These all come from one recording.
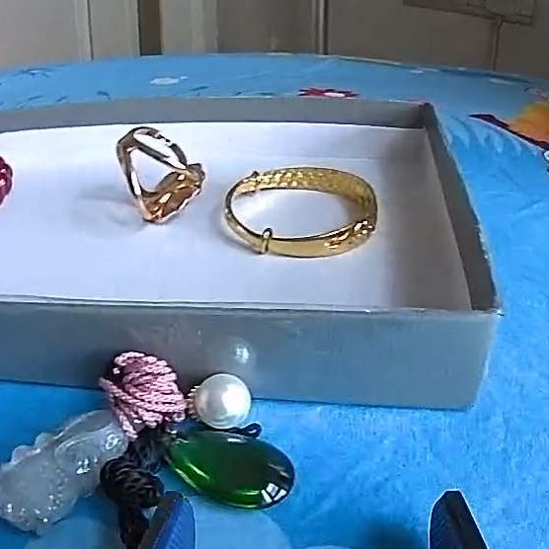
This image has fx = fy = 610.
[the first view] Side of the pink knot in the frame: left.
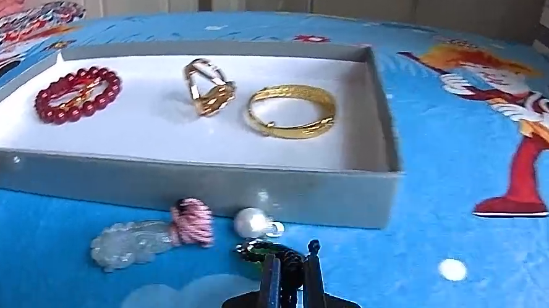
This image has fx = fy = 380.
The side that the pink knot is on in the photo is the left.
